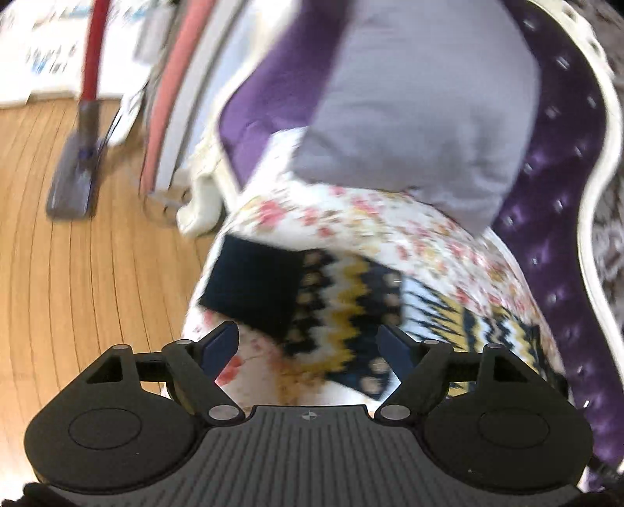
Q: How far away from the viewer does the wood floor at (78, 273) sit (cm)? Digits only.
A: 39.7
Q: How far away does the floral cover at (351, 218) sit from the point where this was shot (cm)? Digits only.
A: 23.5
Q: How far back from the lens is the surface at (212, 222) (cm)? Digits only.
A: 52.2
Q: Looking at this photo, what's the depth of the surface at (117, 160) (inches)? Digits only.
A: 21.5
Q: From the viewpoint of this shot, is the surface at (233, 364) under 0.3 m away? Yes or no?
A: Yes
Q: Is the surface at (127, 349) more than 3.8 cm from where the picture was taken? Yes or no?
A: Yes
